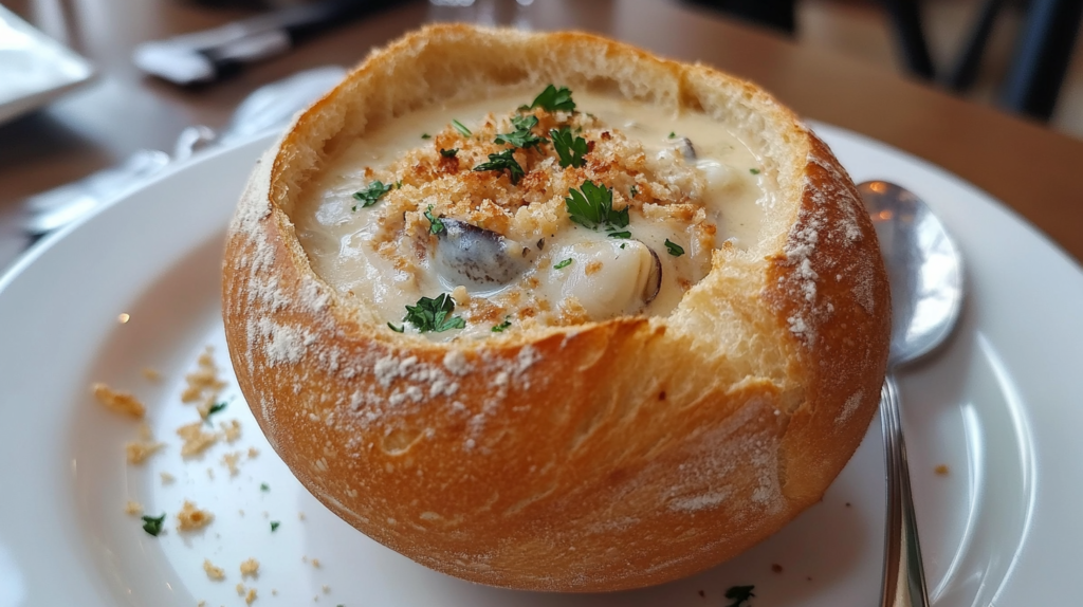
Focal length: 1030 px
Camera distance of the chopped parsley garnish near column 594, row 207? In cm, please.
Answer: 23.0
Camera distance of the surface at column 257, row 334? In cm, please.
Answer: 22.0
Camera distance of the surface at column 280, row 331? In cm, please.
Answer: 21.5
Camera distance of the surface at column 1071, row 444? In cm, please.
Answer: 24.9
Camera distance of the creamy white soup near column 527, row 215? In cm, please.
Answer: 23.1
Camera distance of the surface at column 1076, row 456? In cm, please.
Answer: 24.6
